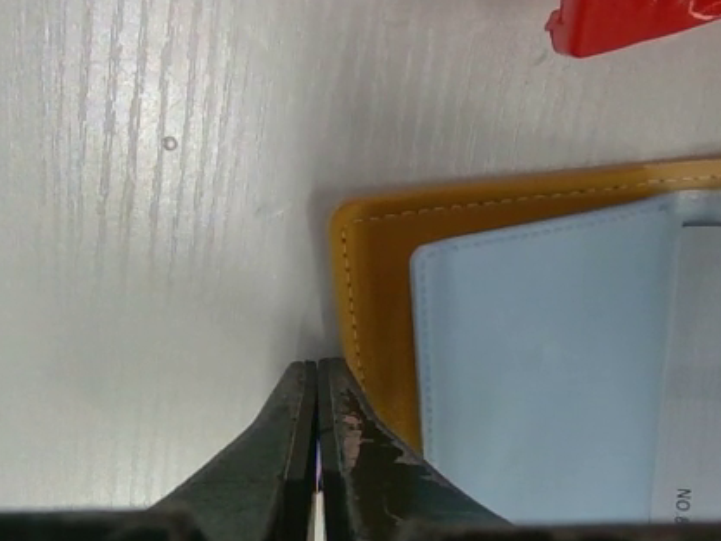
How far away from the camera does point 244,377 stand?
146mm

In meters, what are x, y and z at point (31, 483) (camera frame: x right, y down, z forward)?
(-0.070, 0.045, 0.154)

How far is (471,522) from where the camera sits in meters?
0.072

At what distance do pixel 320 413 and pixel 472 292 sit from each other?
42mm

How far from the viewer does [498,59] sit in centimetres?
12.5

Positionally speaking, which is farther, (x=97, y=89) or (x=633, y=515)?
(x=633, y=515)

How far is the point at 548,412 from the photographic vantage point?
0.485ft

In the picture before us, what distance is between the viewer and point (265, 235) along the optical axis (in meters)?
0.135

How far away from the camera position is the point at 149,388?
0.146 metres

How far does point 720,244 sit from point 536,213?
3.3cm

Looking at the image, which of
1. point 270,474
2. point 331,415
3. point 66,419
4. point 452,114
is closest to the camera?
point 270,474

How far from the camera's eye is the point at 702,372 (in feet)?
0.470

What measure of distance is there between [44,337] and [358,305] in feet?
0.201

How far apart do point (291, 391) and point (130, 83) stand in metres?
0.058

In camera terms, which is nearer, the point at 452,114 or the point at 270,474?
the point at 270,474

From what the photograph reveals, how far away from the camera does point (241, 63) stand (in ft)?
0.408

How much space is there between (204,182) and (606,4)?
7.3 centimetres

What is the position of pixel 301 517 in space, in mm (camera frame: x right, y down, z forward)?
(-6, 25, 74)

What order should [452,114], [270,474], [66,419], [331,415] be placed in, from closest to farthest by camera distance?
[270,474], [331,415], [452,114], [66,419]

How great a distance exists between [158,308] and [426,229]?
5.2 cm

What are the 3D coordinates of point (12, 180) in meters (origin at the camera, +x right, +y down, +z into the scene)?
(-0.062, -0.016, 0.131)

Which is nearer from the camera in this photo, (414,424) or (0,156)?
(0,156)

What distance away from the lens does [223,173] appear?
13.1 centimetres
